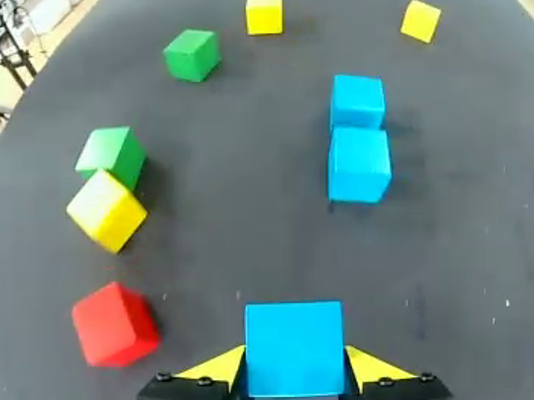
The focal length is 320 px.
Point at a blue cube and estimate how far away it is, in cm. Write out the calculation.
Location: (295, 340)
Opposite edges: (246, 349), (343, 349)
Size in pixels = 343 - 246 = 97 px
True size ≈ 3.1 cm
Distance from the camera = focal length · true size / size in pixels = 320 · 3.1 / 97 = 10.2 cm
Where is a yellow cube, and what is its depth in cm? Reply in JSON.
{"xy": [106, 211], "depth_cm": 14.2}
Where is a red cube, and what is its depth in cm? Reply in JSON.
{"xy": [113, 320], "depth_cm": 12.2}
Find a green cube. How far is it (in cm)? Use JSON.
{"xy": [191, 56], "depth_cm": 19.7}
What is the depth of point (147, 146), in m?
0.195
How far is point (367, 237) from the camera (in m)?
0.175
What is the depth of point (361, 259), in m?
0.170
